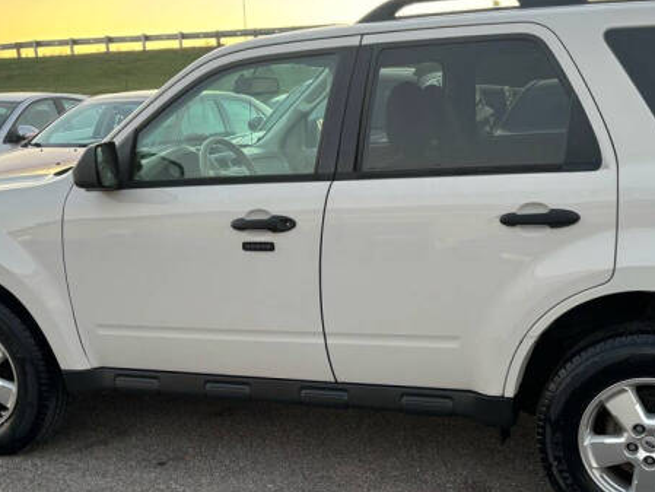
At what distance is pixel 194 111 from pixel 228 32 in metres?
42.2

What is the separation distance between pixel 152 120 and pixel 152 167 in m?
0.19

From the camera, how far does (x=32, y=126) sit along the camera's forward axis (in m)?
11.1

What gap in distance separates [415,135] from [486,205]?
16.5 inches

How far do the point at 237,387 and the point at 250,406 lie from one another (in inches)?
40.1

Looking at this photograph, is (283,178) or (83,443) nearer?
(283,178)

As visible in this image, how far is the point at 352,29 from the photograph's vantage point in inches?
138

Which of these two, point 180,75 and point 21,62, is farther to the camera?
point 21,62

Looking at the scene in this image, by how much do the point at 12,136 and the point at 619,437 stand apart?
30.4 ft

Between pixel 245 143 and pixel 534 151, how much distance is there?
4.05ft

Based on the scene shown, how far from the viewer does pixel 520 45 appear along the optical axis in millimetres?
3205

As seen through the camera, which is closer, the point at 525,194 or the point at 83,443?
the point at 525,194

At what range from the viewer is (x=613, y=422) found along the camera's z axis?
10.1ft

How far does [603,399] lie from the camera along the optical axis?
120 inches

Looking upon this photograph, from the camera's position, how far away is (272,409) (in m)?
4.64

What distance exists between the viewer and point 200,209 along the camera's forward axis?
11.8 feet

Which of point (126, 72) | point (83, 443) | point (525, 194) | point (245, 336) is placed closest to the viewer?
point (525, 194)

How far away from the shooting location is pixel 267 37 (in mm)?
3716

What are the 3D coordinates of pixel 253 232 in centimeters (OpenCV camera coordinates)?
(-29, -5, 350)

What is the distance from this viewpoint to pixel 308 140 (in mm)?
3523

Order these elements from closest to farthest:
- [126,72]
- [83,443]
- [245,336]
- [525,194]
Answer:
[525,194] → [245,336] → [83,443] → [126,72]

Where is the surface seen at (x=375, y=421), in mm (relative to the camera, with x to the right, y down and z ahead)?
(241, 876, 4393)

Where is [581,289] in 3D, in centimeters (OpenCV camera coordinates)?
(88, 15, 300)
